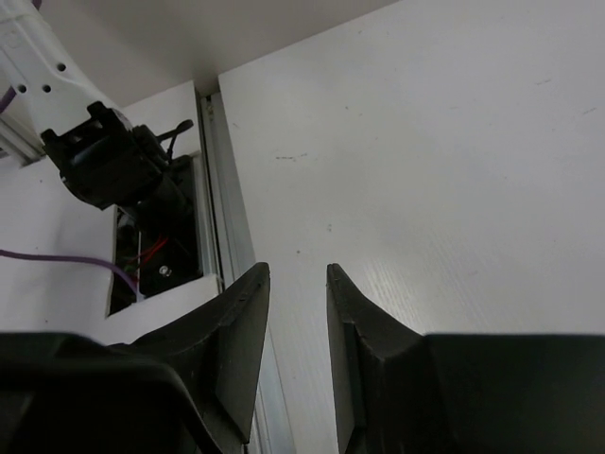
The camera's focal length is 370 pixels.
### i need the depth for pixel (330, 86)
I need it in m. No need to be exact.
That's 0.52 m.

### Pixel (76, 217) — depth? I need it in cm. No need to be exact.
Roughly 50 cm from the viewpoint.

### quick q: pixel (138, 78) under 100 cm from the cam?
yes

